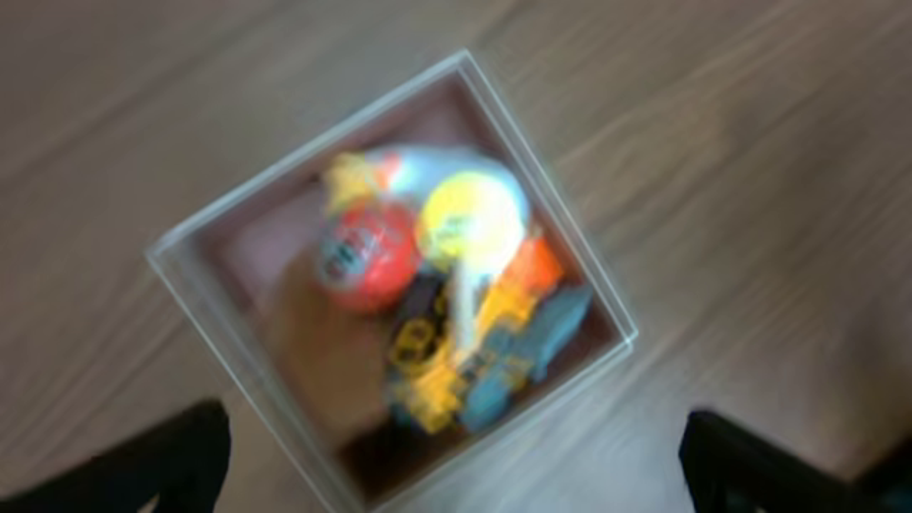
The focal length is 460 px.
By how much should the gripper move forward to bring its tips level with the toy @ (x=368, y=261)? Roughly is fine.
15 cm.

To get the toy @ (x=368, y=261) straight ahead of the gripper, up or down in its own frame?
Down.

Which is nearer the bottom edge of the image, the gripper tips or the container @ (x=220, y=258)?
The gripper tips.

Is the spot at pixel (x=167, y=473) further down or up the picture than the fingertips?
Down.

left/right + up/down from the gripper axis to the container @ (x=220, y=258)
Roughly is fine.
Left by 17 cm, down by 7 cm.

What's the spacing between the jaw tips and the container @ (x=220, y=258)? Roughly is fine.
28 cm.

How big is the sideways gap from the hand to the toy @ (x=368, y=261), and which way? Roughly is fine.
Left by 5 cm.

